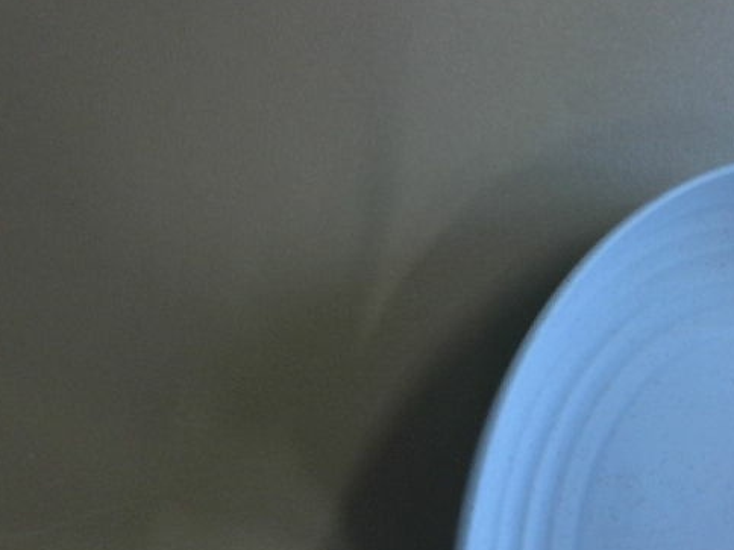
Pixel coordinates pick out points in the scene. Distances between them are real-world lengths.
Going straight from pixel column 710, row 415 to pixel column 199, row 29 covers 168 mm.
Along the camera's viewing axis, pixel column 199, row 29 is 167 mm out.
A string stretched from pixel column 208, row 297 to pixel column 144, row 149 would measure 37 mm.
